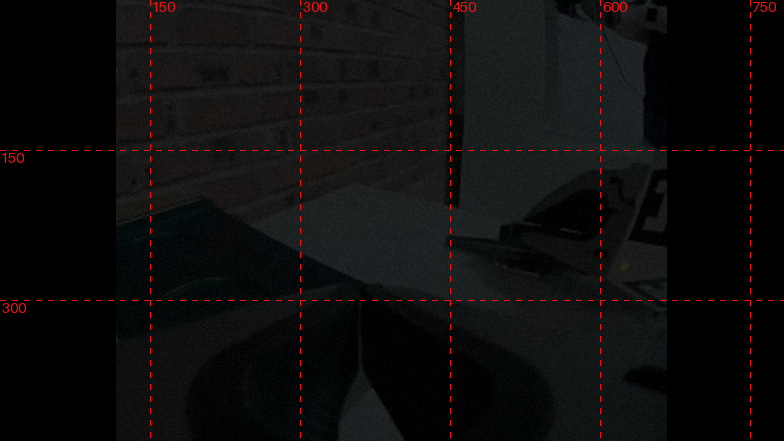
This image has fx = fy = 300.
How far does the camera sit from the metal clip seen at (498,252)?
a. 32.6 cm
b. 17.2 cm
a
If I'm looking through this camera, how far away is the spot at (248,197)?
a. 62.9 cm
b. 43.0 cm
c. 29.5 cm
b
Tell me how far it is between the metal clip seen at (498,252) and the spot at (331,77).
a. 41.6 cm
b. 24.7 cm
a
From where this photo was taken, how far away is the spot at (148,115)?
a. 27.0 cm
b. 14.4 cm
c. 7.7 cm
a
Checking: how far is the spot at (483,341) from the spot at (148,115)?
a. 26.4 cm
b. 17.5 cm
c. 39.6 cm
c
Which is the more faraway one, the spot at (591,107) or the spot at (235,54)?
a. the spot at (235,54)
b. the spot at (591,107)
b
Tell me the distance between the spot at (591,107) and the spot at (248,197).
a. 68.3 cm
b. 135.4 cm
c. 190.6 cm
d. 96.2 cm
c
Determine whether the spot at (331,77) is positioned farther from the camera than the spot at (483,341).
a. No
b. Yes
b
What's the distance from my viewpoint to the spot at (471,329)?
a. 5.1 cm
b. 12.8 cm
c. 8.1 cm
c
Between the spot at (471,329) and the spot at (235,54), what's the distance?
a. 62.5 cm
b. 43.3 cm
b
